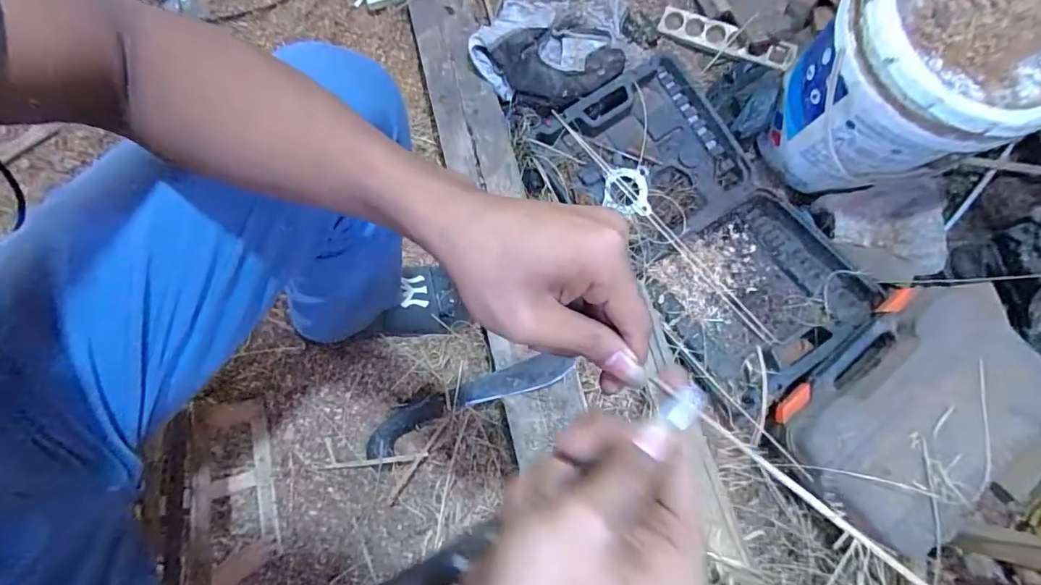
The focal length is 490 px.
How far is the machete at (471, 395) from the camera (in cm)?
71.1
